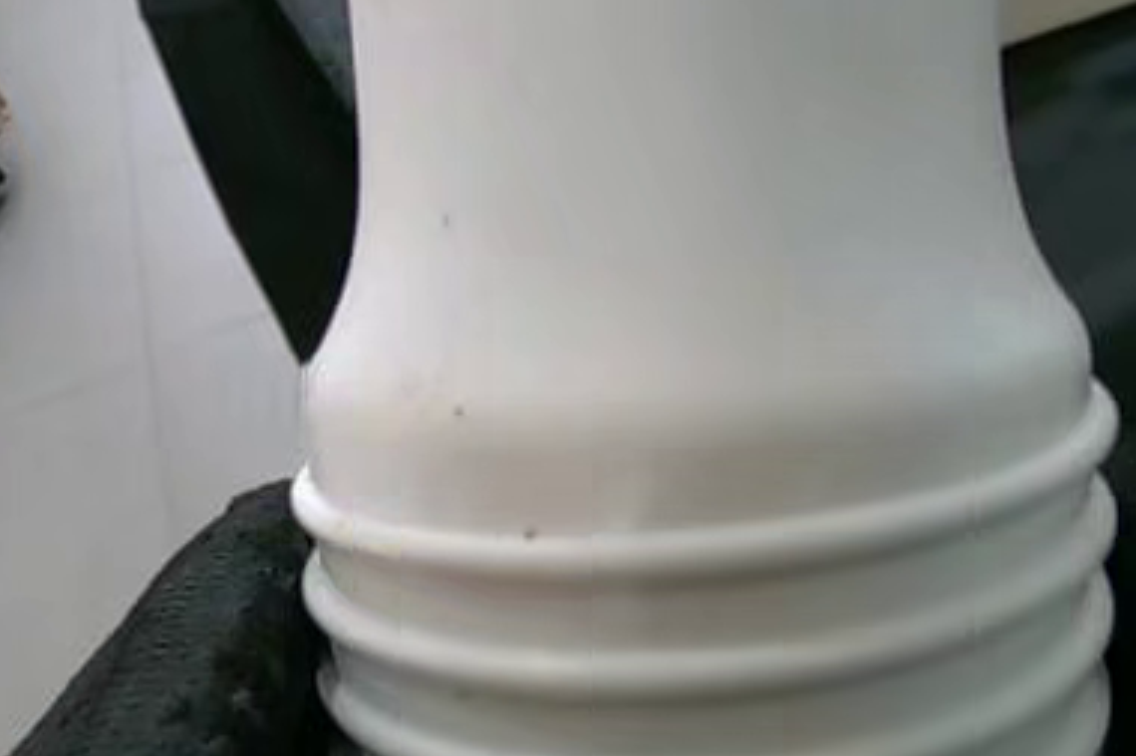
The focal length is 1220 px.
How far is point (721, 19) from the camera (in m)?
0.060
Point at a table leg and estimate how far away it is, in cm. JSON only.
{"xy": [683, 282], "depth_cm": 6.1}
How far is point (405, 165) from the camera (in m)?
0.067
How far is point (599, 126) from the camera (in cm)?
6.1
